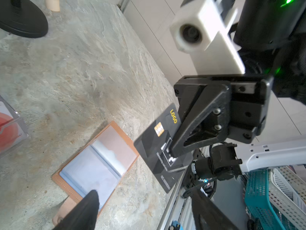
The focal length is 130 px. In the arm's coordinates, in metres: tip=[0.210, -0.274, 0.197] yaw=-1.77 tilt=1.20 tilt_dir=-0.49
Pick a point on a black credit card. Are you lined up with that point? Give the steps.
Black credit card: pixel (158, 143)
Spot straight below the gripper: (79, 209)
Error right in the picture ≈ 0.011 m
Error up in the picture ≈ 0.040 m
Picture right, in the arm's axes = (cos(yaw), sin(yaw)) = (cos(-1.77), sin(-1.77)) = (-0.198, -0.980)
Picture up, in the arm's axes = (-sin(yaw), cos(yaw)) = (0.980, -0.198)
Move = error right × picture right + error up × picture up = 0.011 × (-0.198, -0.980) + 0.040 × (0.980, -0.198) = (0.037, -0.019) m
Target = tip + move = (0.210, -0.274) + (0.037, -0.019) = (0.247, -0.293) m
Distance to move = √(0.037² + (-0.019)²) = 0.042 m
Lined up (within 0.02 m)? 0.042 ≥ 0.02, so no
